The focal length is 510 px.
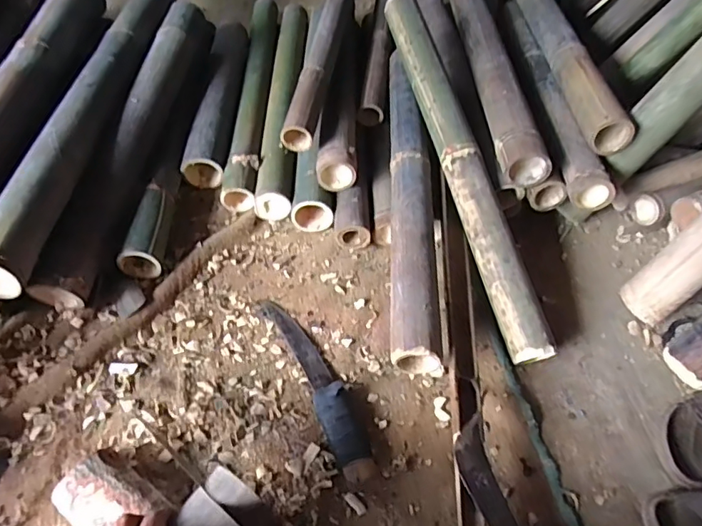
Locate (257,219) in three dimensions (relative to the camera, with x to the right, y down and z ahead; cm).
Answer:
(-15.6, -7.3, 83.9)

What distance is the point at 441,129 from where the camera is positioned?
31.11 inches

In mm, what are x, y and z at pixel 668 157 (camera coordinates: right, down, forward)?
(543, -181, 866)

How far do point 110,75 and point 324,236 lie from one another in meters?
0.430

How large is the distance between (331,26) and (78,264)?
1.926 ft

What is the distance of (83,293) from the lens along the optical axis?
688 millimetres

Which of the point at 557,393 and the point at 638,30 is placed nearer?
the point at 557,393

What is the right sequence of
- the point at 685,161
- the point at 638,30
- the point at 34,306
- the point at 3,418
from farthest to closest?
the point at 638,30 > the point at 685,161 > the point at 34,306 > the point at 3,418

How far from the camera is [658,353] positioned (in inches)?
28.57

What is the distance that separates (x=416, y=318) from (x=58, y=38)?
0.739 metres

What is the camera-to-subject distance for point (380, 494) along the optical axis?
1.959 feet

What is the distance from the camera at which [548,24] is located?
940mm

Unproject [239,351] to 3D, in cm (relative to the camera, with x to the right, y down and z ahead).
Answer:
(-15.4, 12.2, 70.0)

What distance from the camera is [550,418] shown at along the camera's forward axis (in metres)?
0.664

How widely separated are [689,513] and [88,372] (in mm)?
738

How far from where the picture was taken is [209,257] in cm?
78.1

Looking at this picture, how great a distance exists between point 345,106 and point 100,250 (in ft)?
1.488

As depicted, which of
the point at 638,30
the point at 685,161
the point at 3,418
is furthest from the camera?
the point at 638,30

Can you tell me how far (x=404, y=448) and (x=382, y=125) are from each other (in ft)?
1.802

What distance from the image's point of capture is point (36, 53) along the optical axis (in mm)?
788

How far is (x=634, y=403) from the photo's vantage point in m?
0.682

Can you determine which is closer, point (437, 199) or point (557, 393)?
point (557, 393)

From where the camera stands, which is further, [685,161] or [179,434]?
[685,161]
